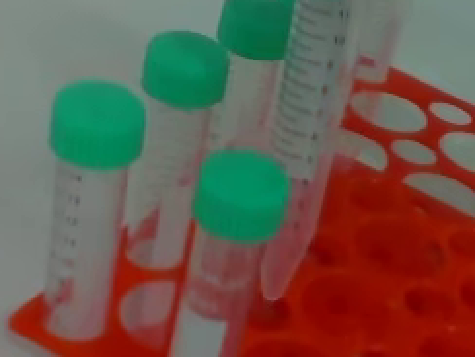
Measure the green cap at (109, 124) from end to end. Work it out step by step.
Real size ≈ 2.0 cm
Opposite edges: (51, 124), (145, 124)
Size in the image = 145 - 51 = 94 px
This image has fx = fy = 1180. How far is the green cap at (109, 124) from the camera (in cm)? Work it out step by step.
Distance = focal length · real size / size in the image = 1180 · 2.0 / 94 = 25.1 cm
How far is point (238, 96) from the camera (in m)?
0.332
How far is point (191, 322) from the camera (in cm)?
27.2
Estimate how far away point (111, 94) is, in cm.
26.5
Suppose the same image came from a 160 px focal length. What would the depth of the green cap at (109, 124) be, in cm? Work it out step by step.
Distance = focal length · real size / size in the image = 160 · 2.0 / 94 = 3.4 cm
